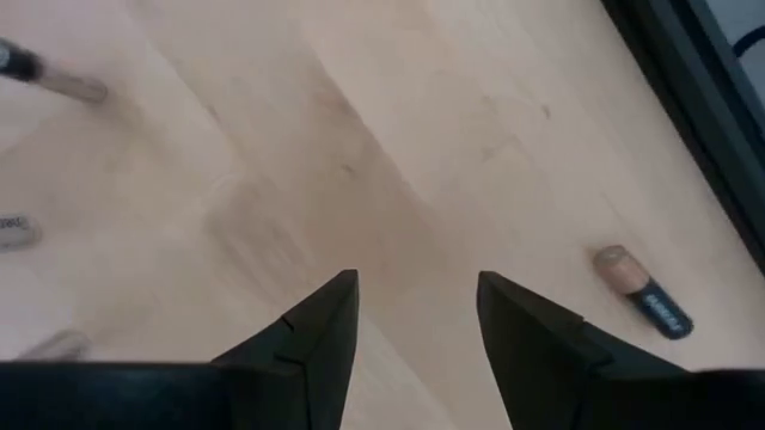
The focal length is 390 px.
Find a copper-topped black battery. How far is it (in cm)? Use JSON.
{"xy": [623, 272], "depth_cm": 16.5}
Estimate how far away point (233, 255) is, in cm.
15.9
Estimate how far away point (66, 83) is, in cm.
13.5
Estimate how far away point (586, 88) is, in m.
0.165
